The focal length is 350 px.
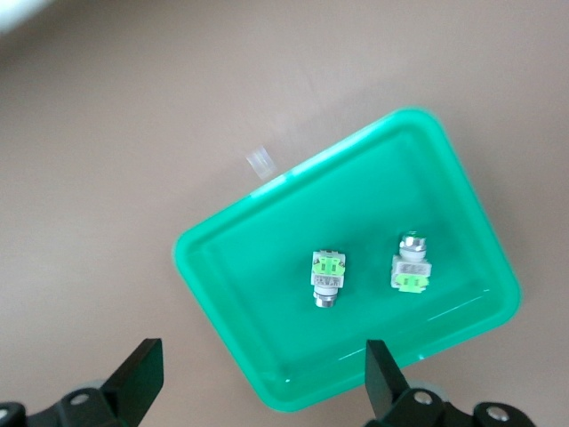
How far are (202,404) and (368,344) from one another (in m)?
0.432

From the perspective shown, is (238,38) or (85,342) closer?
(238,38)

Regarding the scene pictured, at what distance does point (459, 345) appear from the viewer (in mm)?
424

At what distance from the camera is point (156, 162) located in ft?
1.358

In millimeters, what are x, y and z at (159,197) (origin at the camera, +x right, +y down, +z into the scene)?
(-158, -24, 424)

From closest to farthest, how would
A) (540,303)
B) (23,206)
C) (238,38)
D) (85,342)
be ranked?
(238,38) < (540,303) < (23,206) < (85,342)

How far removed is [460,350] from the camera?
425 mm

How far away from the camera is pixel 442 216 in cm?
39.2

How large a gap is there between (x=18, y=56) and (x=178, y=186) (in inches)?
9.37

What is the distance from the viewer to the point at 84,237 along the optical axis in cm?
44.9

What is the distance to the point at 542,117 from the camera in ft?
1.170

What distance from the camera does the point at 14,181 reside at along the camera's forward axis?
1.446 ft

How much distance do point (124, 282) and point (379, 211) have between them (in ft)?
1.123

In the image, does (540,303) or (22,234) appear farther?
(22,234)

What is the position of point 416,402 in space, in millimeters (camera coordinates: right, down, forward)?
(39, 55, 102)

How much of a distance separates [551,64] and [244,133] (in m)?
0.324

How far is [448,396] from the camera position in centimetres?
44.0

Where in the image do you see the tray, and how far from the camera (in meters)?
(268, 391), 0.427 meters
